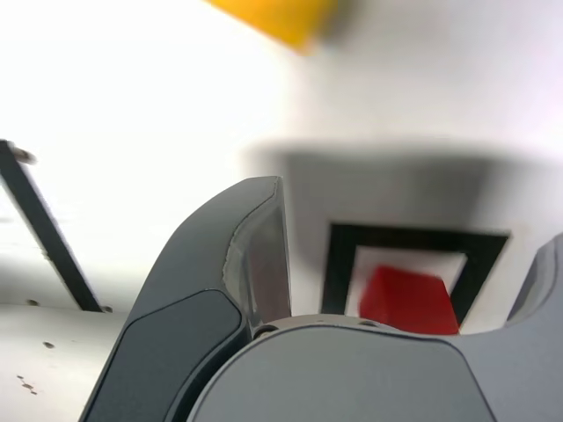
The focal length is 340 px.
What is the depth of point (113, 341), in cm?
29.9
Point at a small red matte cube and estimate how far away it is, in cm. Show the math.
Pixel: (407, 301)
Edge pixels: (364, 292), (453, 310)
Apparent size = √((453 − 364)² + (310 − 292)²) = 91 px
Physical size ≈ 5.0 cm
Depth = focal length × physical size ÷ apparent size = 340 × 5.0 ÷ 91 = 18.7 cm
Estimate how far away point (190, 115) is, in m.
0.161
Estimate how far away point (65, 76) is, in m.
0.156
